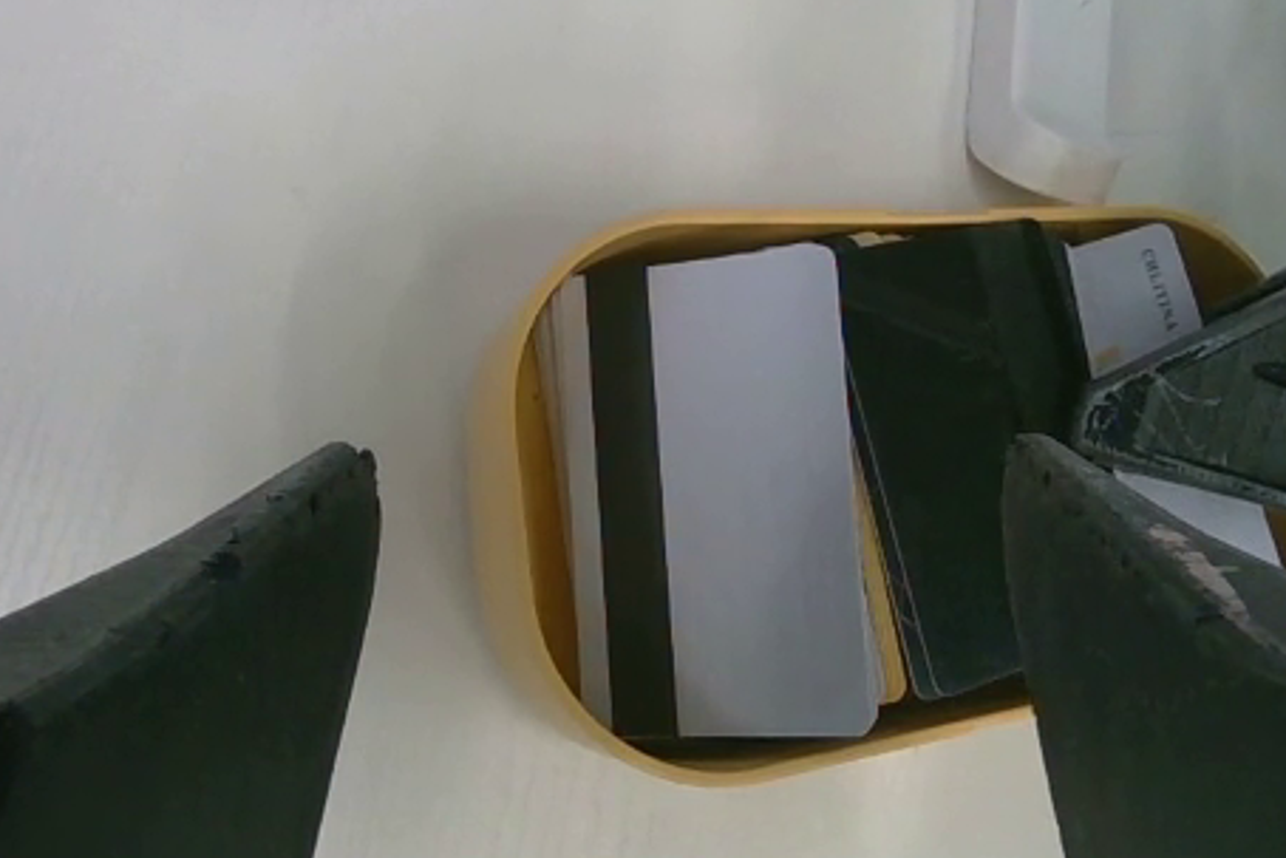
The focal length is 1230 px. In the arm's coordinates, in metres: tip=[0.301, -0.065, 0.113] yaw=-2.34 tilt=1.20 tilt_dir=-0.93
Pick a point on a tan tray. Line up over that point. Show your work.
Tan tray: pixel (519, 525)
Going straight down, the gripper lands at: (531, 534)
Error right in the picture ~ -0.004 m
Error up in the picture ~ 0.001 m
Picture right, in the arm's axes = (cos(yaw), sin(yaw)) = (cos(-2.34), sin(-2.34)) = (-0.696, -0.718)
Picture up, in the arm's axes = (-sin(yaw), cos(yaw)) = (0.718, -0.696)
Move = error right * picture right + error up * picture up = -0.004 * (-0.696, -0.718) + 0.001 * (0.718, -0.696) = (0.004, 0.002) m
Target = tip + move = (0.301, -0.065) + (0.004, 0.002) = (0.305, -0.063) m
Length of the move = sqrt(0.004**2 + 0.002**2) = 0.004 m
Lined up before moving (within 0.02 m)? 0.004 < 0.02, so yes
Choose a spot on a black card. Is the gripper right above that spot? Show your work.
Black card: pixel (961, 338)
Going straight down, the gripper lands at: (531, 534)
Error right in the picture ~ 0.085 m
Error up in the picture ~ 0.040 m
Picture right, in the arm's axes = (cos(yaw), sin(yaw)) = (cos(-2.34), sin(-2.34)) = (-0.696, -0.718)
Picture up, in the arm's axes = (-sin(yaw), cos(yaw)) = (0.718, -0.696)
Move = error right * picture right + error up * picture up = 0.085 * (-0.696, -0.718) + 0.040 * (0.718, -0.696) = (-0.030, -0.089) m
Target = tip + move = (0.301, -0.065) + (-0.030, -0.089) = (0.271, -0.154) m
Length of the move = sqrt((-0.030)**2 + (-0.089)**2) = 0.094 m
Lined up (within 0.02 m)? 0.094 >= 0.02, so no
